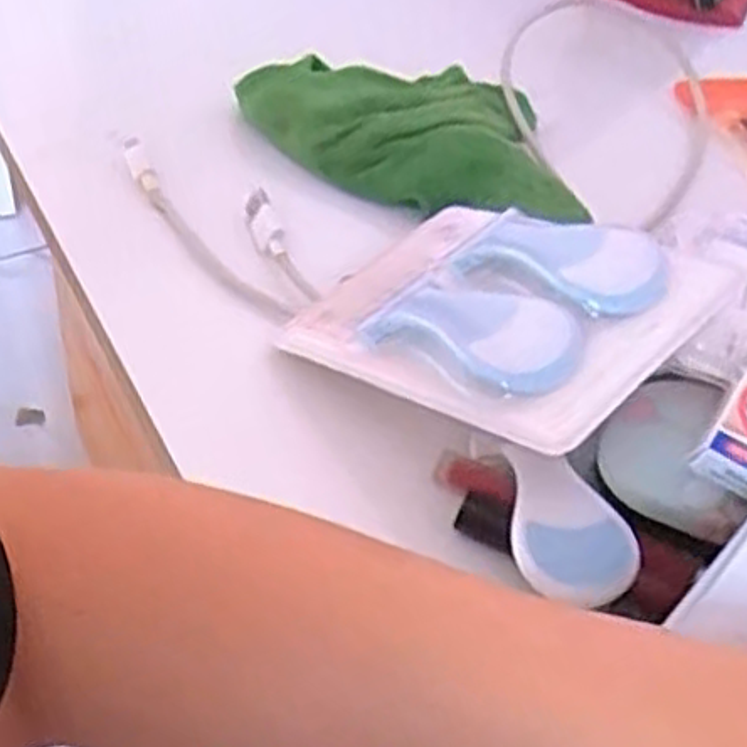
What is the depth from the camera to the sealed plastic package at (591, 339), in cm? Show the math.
Opposite edges: (279, 345), (730, 280)
Physical size parallel to the image plane ≈ 16.3 cm
Size in the image = sqrt((730 - 279)^2 + (345 - 280)^2) = 456 px
Focal length ≈ 1020 px
Distance from the camera = focal length * physical size / size in the image = 1020 * 16.3 / 456 = 36.5 cm
